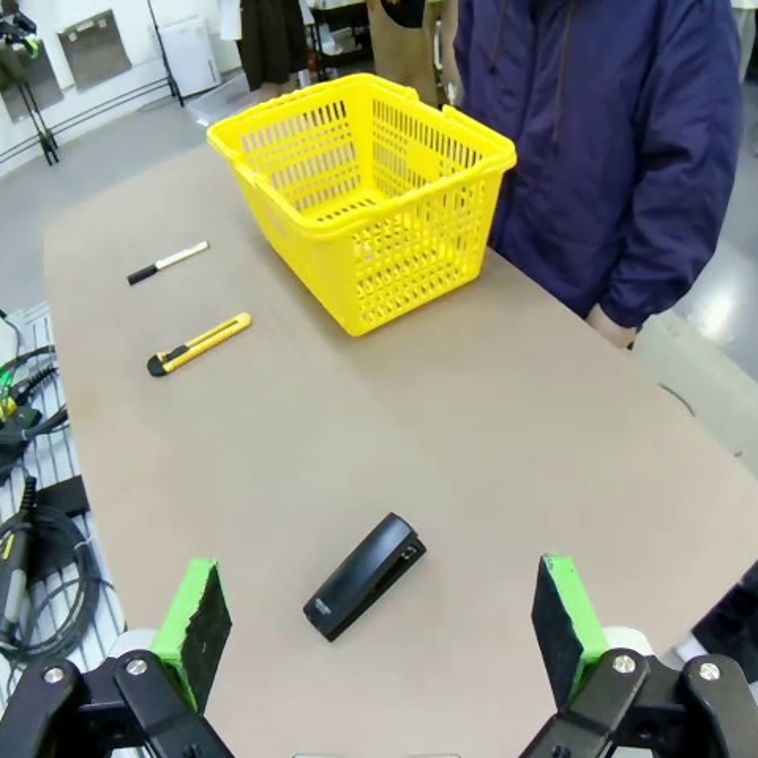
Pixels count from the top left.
**depth of the black stapler
In cm, please.**
around 44.6 cm

**depth of the yellow-and-black utility knife
In cm, please.**
around 69.3 cm

**depth of the black cap
In cm, please.**
around 81.4 cm

**depth of the yellow basket
In cm, please.**
around 85.7 cm

